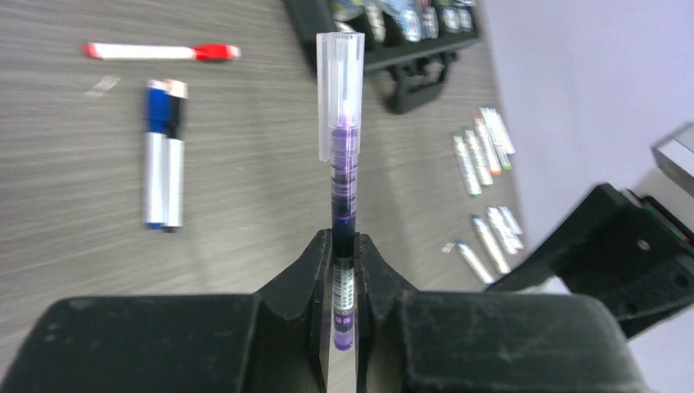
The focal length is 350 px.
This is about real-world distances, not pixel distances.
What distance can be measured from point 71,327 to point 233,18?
34.9cm

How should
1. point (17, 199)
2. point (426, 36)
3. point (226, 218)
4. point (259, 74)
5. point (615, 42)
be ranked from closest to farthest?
point (17, 199), point (226, 218), point (259, 74), point (426, 36), point (615, 42)

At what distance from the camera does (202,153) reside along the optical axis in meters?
0.291

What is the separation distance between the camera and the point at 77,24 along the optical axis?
24.1 cm

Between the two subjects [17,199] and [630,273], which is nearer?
[17,199]

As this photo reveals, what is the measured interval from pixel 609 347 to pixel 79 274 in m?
0.281

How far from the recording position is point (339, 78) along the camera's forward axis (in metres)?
0.113

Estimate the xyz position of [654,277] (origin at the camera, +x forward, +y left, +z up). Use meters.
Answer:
(0.214, -0.189, -0.048)

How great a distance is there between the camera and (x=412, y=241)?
463mm

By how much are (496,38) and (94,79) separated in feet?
2.328

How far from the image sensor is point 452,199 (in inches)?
21.25

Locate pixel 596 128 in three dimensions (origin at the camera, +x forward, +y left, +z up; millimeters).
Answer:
(623, -444, 126)

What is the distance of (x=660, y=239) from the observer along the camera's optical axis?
220 mm

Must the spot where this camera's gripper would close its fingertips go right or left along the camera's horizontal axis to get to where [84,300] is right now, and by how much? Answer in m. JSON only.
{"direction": "left", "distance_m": 0.023}

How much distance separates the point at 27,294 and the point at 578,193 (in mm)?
773

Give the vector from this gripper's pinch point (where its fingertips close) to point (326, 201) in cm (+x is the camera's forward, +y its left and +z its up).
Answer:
(22.4, 1.9, 1.6)

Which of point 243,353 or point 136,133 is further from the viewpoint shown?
point 136,133

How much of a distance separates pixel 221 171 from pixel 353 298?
191mm

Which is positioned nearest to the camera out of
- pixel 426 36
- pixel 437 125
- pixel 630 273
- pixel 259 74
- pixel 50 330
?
pixel 50 330

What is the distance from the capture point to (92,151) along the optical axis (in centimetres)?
24.0

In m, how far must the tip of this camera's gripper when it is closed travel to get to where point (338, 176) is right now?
0.033

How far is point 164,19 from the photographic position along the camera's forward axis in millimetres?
281

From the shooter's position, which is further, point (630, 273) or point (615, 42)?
point (615, 42)

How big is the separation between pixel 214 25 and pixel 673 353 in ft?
2.841

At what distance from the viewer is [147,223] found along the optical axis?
10.11 inches

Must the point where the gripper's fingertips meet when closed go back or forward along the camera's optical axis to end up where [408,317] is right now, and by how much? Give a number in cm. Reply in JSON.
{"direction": "back", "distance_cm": 11.1}

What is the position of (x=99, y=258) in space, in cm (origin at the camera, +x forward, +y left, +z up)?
(23.6, 16.7, -4.0)
